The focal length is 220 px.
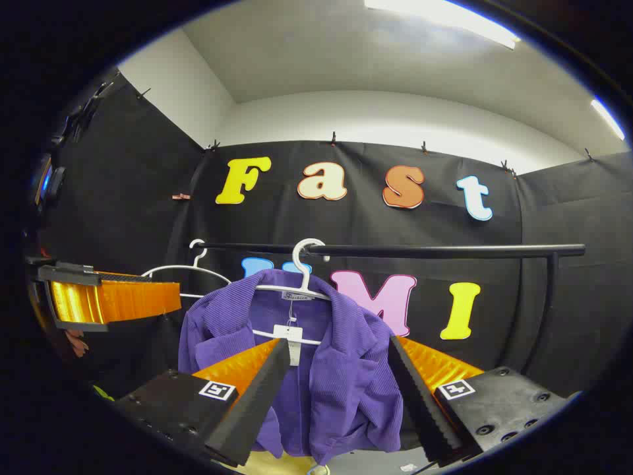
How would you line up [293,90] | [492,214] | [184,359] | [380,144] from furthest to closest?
[293,90], [380,144], [492,214], [184,359]

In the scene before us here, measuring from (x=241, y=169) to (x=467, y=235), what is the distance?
3.888 feet

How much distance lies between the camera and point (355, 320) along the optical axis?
30.6 centimetres

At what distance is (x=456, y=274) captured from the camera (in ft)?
2.390

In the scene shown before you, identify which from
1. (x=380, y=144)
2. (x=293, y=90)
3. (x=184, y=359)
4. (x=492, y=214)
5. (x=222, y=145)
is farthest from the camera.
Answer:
(x=293, y=90)

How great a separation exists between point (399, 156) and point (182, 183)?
1.175 m

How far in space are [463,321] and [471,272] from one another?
0.243 m

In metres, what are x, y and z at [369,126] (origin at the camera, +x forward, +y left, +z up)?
(1.271, -0.353, 0.897)

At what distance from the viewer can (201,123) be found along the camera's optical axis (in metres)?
1.289

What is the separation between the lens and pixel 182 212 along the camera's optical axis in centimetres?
96.2

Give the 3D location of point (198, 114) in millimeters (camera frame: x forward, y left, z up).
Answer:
(1225, 982, 1115)

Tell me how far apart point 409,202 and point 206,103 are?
1823 millimetres

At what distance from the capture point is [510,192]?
0.776 m

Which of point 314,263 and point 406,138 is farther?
point 406,138

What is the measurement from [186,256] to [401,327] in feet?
3.493

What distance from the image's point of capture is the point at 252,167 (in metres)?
1.055

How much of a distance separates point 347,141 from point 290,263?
0.805m

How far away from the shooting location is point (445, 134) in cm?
113.4

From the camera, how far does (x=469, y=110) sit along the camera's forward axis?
1.186m

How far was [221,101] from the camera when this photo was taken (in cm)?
144.5

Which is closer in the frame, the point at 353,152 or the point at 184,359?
the point at 184,359

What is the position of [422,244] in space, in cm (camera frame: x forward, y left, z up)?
(79.6, -44.0, -3.1)

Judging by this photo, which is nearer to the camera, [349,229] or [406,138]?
[349,229]
